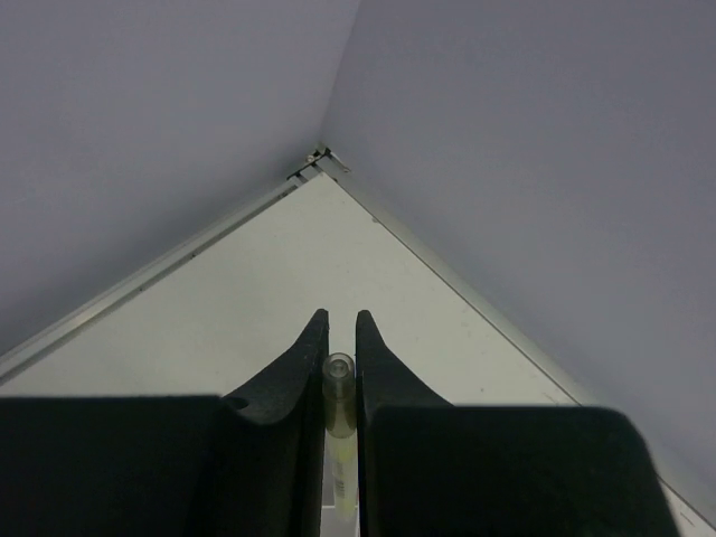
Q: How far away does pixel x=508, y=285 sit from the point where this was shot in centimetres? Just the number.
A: 52.1
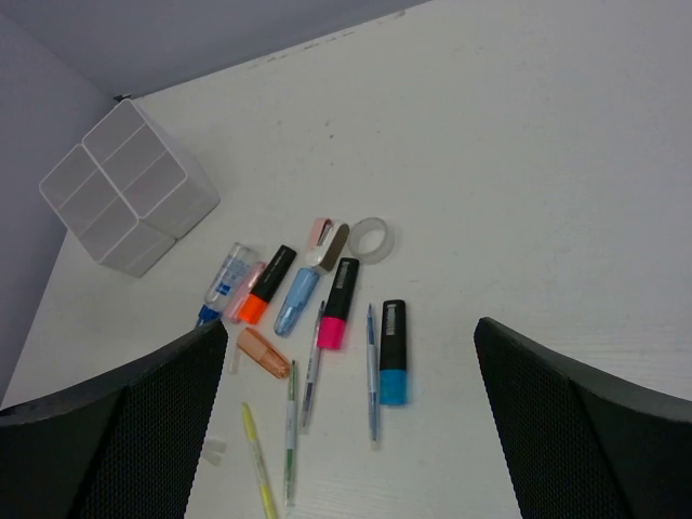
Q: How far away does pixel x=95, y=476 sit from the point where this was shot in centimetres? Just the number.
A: 7.3
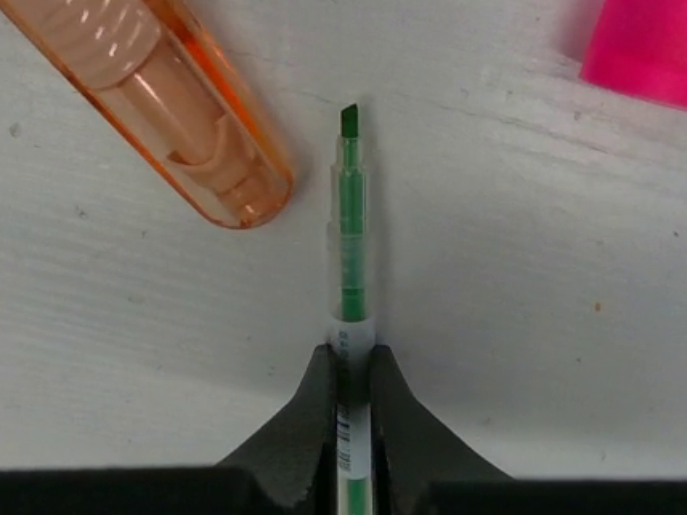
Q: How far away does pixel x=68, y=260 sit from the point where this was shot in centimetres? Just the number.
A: 14.3
